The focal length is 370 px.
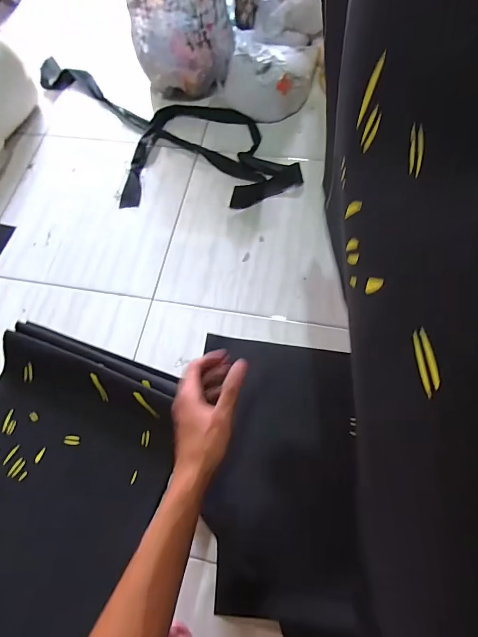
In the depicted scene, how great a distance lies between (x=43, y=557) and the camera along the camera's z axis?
21.79 inches

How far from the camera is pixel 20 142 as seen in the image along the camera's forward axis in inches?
33.28

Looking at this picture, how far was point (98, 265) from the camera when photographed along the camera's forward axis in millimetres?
731

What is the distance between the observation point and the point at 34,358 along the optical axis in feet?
2.043

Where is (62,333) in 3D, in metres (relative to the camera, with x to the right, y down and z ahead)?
(-0.320, 0.027, 0.660)

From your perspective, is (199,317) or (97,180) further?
(97,180)

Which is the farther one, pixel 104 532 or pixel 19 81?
pixel 19 81

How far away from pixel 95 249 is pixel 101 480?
17.17 inches

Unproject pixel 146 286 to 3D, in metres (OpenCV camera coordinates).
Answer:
(-0.178, -0.062, 0.705)

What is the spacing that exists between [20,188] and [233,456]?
0.728m

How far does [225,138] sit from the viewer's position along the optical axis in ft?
2.690

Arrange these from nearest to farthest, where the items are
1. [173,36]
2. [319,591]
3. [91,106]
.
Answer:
[319,591] < [173,36] < [91,106]

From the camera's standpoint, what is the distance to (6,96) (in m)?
0.787

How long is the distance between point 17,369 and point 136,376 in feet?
0.725

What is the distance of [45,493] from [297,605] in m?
0.405

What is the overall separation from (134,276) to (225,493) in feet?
1.397

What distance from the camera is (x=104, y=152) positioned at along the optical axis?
0.820 metres

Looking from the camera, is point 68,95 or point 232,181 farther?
point 68,95

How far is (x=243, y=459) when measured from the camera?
58.2 centimetres

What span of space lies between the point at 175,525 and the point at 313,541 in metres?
0.273

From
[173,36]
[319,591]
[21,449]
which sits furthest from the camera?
[173,36]

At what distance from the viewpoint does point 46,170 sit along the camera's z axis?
0.815 m

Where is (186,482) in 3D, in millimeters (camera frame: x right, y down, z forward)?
(-55, 172, 381)
